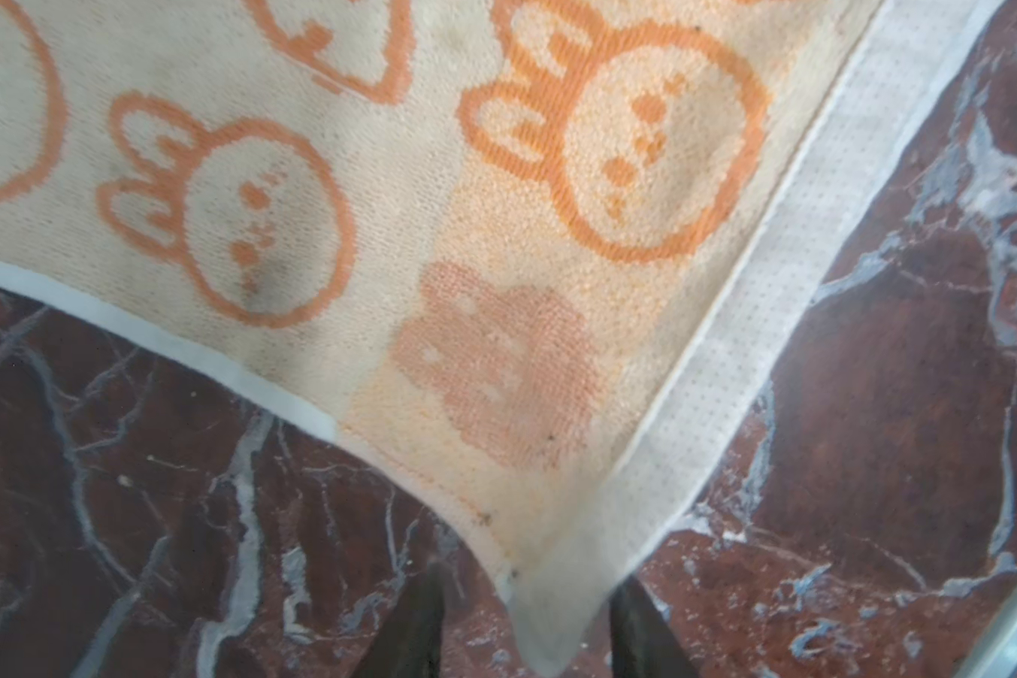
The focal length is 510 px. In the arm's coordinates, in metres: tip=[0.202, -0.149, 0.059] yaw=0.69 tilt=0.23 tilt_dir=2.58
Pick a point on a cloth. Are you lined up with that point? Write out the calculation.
Cloth: at (451, 147)
Spot straight below the gripper: (533, 475)
Offset right in the picture ≈ -0.020 m
Offset up in the picture ≈ 0.078 m
Picture right, in the arm's axes = (cos(yaw), sin(yaw)) = (cos(0.69), sin(0.69)) = (0.771, 0.637)
Picture up, in the arm's axes = (-sin(yaw), cos(yaw)) = (-0.637, 0.771)
Move = offset right × picture right + offset up × picture up = -0.020 × (0.771, 0.637) + 0.078 × (-0.637, 0.771) = (-0.065, 0.047) m
Target = tip + move = (0.202, -0.149) + (-0.065, 0.047) = (0.137, -0.102) m
Distance to move = √((-0.065)² + 0.047²) = 0.080 m
Lined up (within 0.02 m)? 0.080 ≥ 0.02, so no
